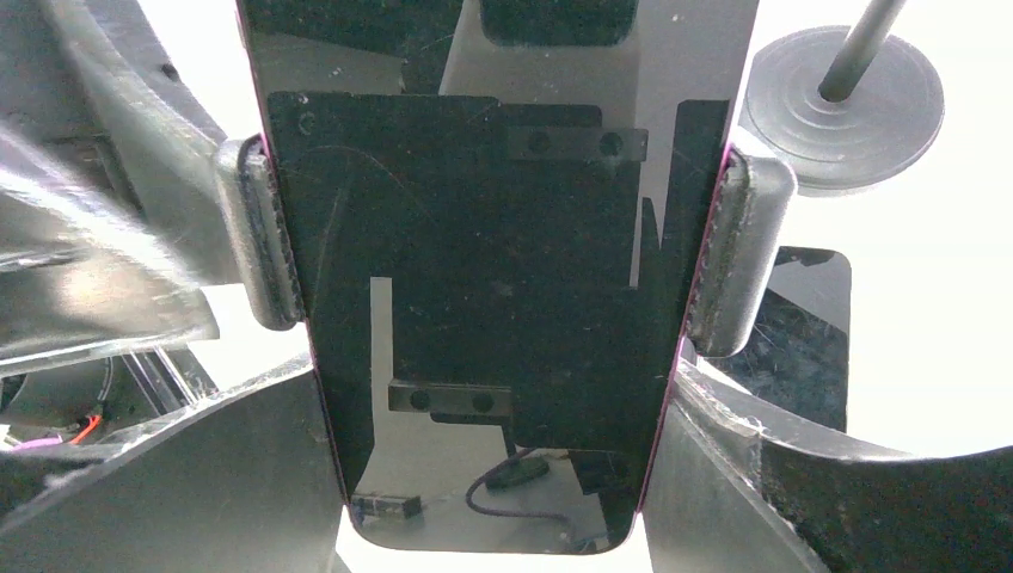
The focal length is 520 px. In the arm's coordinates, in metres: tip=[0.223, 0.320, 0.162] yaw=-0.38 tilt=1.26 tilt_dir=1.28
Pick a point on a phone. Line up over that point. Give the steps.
Phone: pixel (497, 131)
Where the gripper would land: (493, 347)
Gap right in the picture: about 0.026 m
Gap up in the picture: about 0.010 m
Picture right, in the arm's axes = (cos(yaw), sin(yaw)) = (cos(-0.38), sin(-0.38)) = (0.929, -0.371)
Picture up, in the arm's axes = (-sin(yaw), cos(yaw)) = (0.371, 0.929)
Move = gap right * picture right + gap up * picture up = 0.026 * (0.929, -0.371) + 0.010 * (0.371, 0.929) = (0.028, 0.000) m
Target = tip + move = (0.223, 0.320) + (0.028, 0.000) = (0.251, 0.320) m
Distance to move = sqrt(0.028^2 + 0.000^2) = 0.028 m
Lined up already (within 0.02 m)? 0.028 >= 0.02, so no
